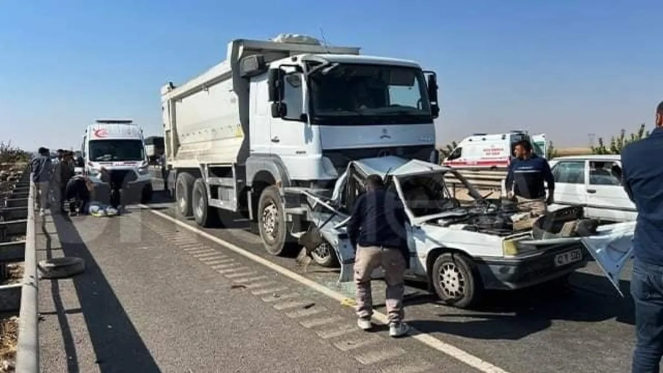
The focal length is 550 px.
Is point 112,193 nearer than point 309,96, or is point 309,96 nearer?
point 309,96

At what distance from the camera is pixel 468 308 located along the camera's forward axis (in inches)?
231

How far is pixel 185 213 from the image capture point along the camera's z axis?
1377 centimetres

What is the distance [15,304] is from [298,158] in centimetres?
451

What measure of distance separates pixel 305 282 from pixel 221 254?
251 centimetres

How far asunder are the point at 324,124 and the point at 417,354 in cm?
395

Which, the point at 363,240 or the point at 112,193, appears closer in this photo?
the point at 363,240

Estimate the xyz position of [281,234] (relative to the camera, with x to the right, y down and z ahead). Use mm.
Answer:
(-780, 741, 8578)

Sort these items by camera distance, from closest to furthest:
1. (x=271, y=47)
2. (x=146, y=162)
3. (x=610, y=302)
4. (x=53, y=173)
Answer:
(x=610, y=302)
(x=271, y=47)
(x=53, y=173)
(x=146, y=162)

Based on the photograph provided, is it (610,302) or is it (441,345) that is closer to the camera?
(441,345)

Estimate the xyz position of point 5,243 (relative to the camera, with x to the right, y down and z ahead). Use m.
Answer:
(-3.81, 0.66, 6.42)

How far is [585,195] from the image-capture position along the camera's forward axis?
38.5 feet

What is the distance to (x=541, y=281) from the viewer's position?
5.64 metres

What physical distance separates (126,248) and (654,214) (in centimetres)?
892

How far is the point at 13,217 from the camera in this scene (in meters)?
8.86

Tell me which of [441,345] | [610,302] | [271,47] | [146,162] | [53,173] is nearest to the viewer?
[441,345]

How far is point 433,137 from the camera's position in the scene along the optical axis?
869cm

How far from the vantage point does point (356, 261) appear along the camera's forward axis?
5.51 metres

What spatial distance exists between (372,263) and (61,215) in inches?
497

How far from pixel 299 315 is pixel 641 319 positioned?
3.44 metres

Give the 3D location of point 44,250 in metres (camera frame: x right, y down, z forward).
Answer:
(-5.22, 1.16, 10.00)

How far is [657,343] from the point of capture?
3.31m

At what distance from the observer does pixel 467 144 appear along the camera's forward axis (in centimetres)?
2836
